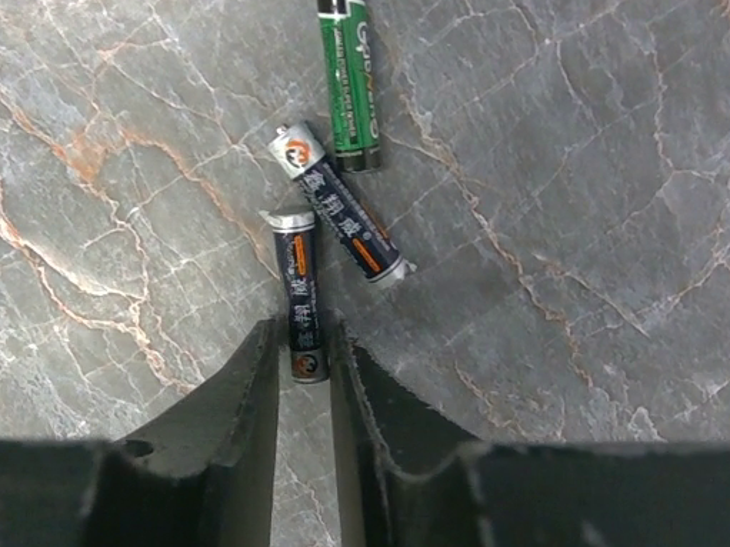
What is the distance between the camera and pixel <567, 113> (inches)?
approximately 5.6 inches
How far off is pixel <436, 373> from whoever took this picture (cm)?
approximately 15.8 centimeters
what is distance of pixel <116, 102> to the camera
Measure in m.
approximately 0.133 meters
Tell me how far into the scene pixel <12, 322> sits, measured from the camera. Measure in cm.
approximately 14.7 centimeters
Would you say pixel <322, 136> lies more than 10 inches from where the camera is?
no
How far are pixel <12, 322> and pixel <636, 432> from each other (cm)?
approximately 16.2 centimeters
